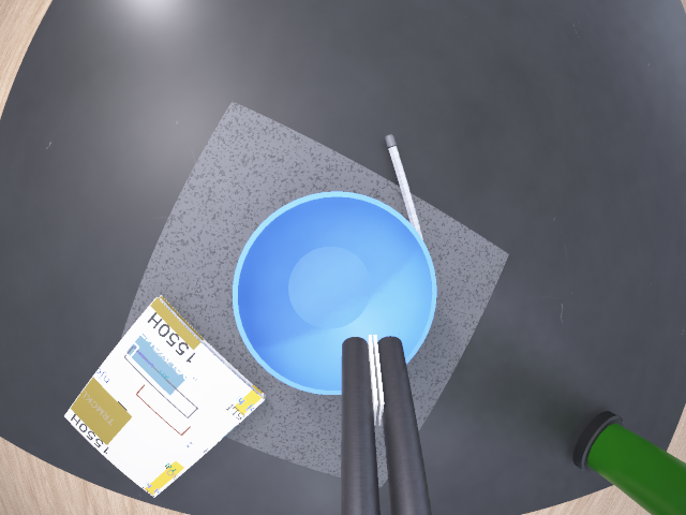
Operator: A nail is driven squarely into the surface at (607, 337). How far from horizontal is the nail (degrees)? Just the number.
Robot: 90
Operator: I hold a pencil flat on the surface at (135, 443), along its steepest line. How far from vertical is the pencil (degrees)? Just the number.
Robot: 90
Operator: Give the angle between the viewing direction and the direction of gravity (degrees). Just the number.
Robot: 9
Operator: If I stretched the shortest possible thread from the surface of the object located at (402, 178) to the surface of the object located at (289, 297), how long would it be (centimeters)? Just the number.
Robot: 2.8
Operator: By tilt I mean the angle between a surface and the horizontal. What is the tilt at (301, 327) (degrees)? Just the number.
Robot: 34
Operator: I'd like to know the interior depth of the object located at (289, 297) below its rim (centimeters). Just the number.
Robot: 4.6
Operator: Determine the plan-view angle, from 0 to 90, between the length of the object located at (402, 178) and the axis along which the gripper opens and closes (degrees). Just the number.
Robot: 74
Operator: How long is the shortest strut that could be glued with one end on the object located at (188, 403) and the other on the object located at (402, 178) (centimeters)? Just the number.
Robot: 17.3
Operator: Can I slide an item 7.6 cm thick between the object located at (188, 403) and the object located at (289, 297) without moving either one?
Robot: Nope
